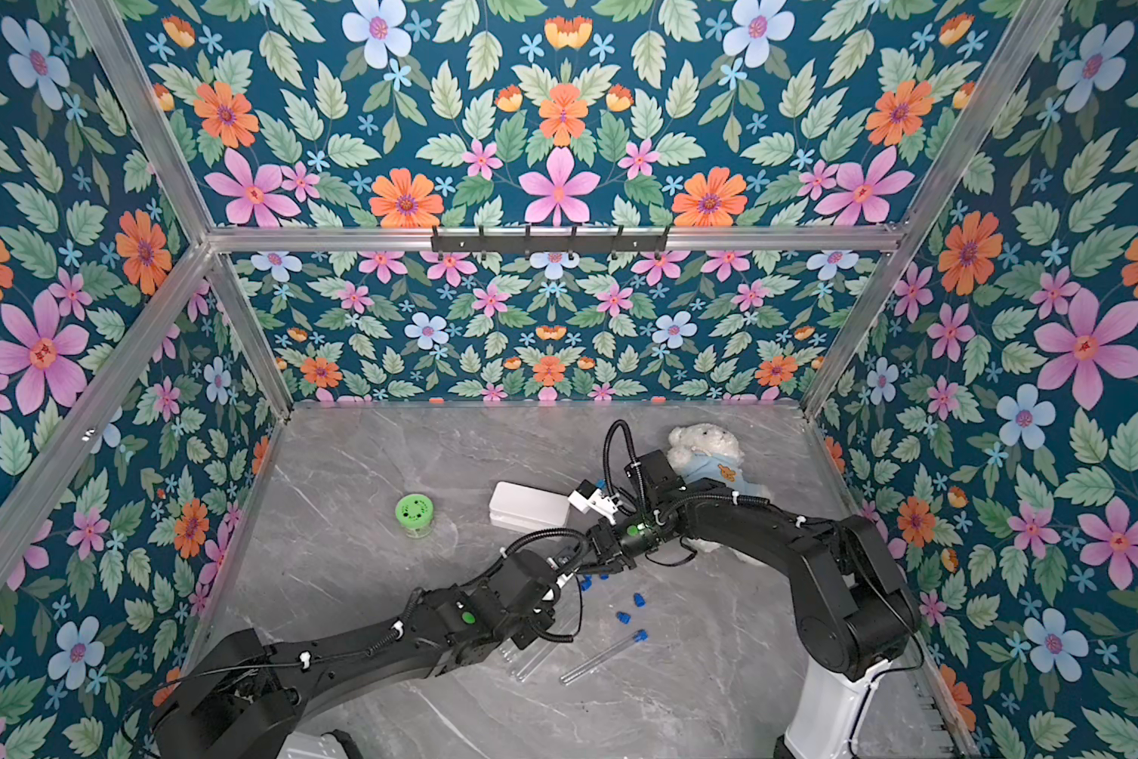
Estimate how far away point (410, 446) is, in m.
1.160
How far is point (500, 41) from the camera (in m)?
0.740
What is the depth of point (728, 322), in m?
1.113
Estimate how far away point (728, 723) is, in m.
0.823
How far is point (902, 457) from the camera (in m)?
0.992
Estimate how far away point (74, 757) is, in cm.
70.6
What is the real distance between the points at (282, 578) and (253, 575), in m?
0.053
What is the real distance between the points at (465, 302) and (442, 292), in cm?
4.8
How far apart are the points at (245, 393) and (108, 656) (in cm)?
54.4
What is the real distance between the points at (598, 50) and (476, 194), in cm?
26.6
